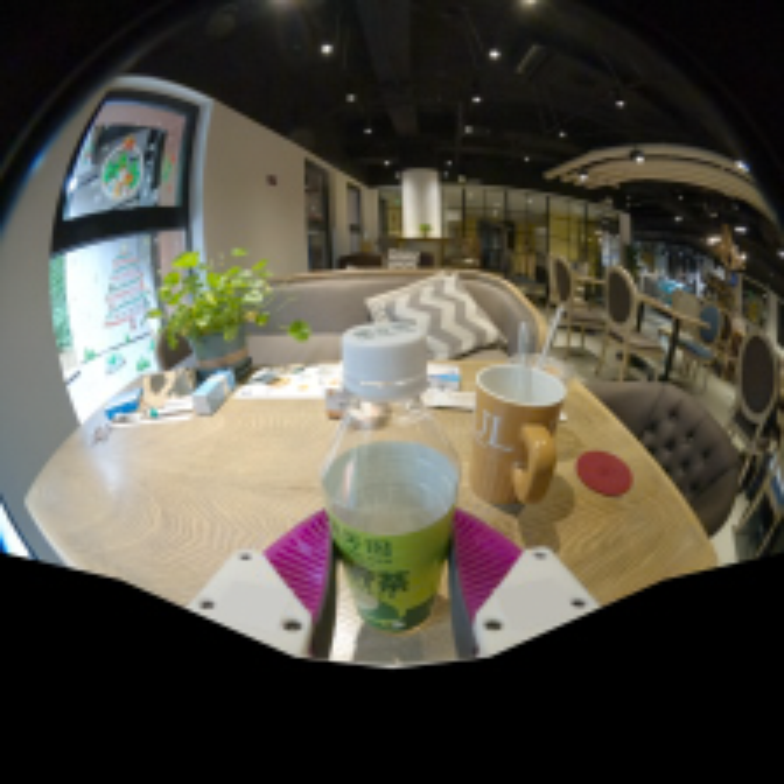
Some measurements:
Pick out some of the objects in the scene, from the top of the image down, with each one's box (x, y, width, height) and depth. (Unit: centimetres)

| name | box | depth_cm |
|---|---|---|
| green potted plant | [147, 252, 165, 116] | 50.0 |
| round back chair | [553, 256, 21, 48] | 244.9 |
| round back chair | [606, 266, 31, 70] | 174.1 |
| beige sofa | [248, 270, 298, 94] | 150.2 |
| chevron pillow | [368, 276, 136, 84] | 124.9 |
| brown mug | [469, 364, 98, 140] | 26.2 |
| small blue white box | [192, 374, 39, 42] | 49.2 |
| red round coaster | [578, 452, 56, 45] | 32.2 |

